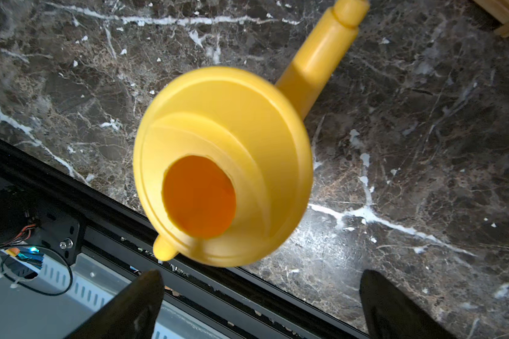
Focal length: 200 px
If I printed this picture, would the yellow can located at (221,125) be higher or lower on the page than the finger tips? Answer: higher
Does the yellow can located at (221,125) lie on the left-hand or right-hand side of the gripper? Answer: left
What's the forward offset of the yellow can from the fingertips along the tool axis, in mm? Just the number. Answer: 28
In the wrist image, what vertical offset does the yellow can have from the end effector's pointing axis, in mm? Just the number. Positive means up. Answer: +60
